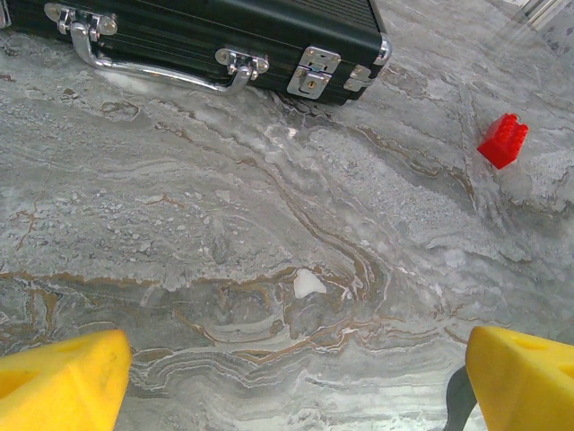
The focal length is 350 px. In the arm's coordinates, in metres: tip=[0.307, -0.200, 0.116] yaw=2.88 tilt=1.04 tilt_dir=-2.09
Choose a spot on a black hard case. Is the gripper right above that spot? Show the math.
Black hard case: pixel (223, 27)
Spot straight below the gripper: (215, 383)
Offset right in the picture ≈ -0.029 m, ignoring height (the point only appears right of the landing spot because of the viewpoint)
Offset up in the picture ≈ 0.192 m
Picture right, in the arm's axes = (cos(yaw), sin(yaw)) = (cos(2.88), sin(2.88)) = (-0.966, 0.259)
Picture up, in the arm's axes = (-sin(yaw), cos(yaw)) = (-0.259, -0.966)
Move = offset right · picture right + offset up · picture up = -0.029 · (-0.966, 0.259) + 0.192 · (-0.259, -0.966) = (-0.022, -0.193) m
Target = tip + move = (0.307, -0.200) + (-0.022, -0.193) = (0.285, -0.393) m
Distance to move = √((-0.022)² + (-0.193)²) = 0.194 m
Lined up (within 0.02 m)? 0.194 ≥ 0.02, so no
